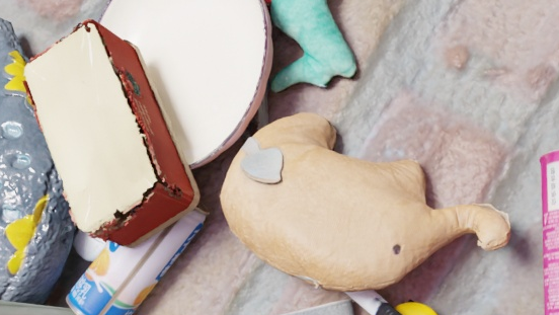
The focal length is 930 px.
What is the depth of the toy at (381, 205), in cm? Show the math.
Opposite edges: (257, 130), (502, 247)
Physical size ≈ 21.0 cm
Apparent size = √((502 - 257)² + (247 - 130)²) = 272 px
Distance from the camera = focal length · physical size / apparent size = 930 · 21.0 / 272 = 71.8 cm
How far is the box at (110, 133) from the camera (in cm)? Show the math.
Opposite edges: (61, 39), (150, 236)
Physical size ≈ 17.2 cm
Apparent size = √((150 - 61)² + (236 - 39)²) = 216 px
Distance from the camera = focal length · physical size / apparent size = 930 · 17.2 / 216 = 74.1 cm
